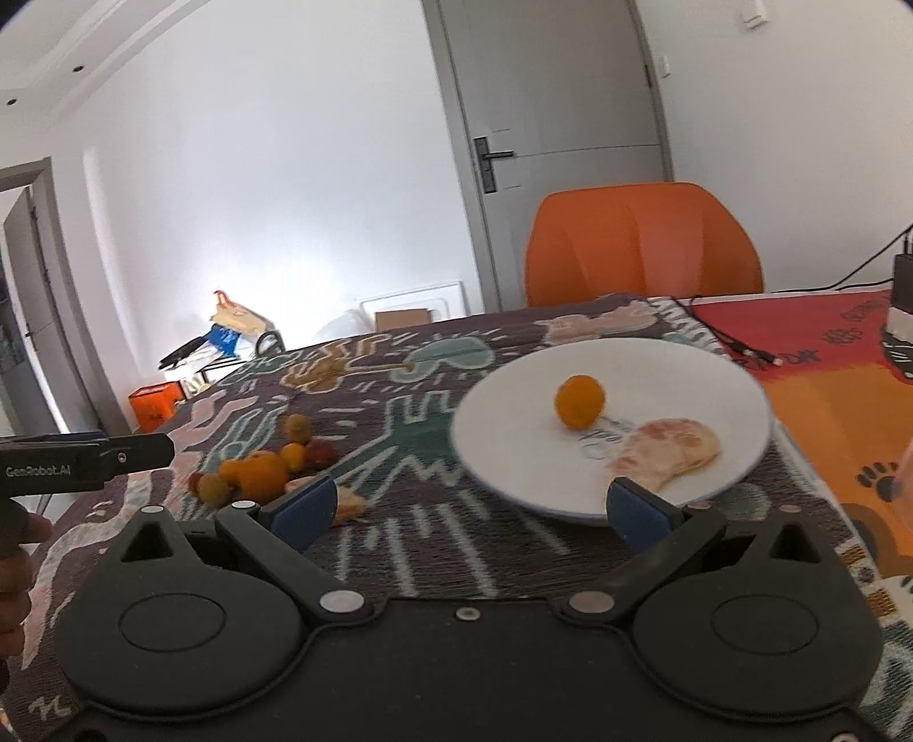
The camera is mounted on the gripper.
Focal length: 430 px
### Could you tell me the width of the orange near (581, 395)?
3.6 centimetres

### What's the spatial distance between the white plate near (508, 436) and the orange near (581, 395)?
5.7 centimetres

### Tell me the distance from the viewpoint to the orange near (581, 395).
28.1 centimetres

